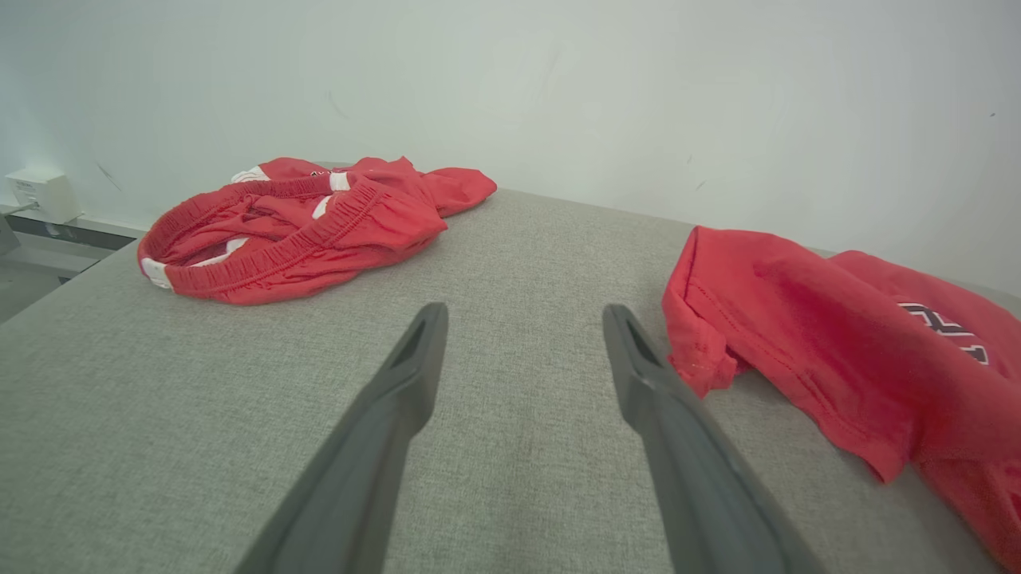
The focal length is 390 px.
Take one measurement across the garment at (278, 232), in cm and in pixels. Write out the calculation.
Real size ≈ 26.4 cm
Edge pixels: (151, 280), (449, 168)
Apparent size = sqrt((449 - 151)^2 + (280 - 168)^2) = 318 px
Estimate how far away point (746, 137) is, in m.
0.57
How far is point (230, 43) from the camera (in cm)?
55.9
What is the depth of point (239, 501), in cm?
15.9
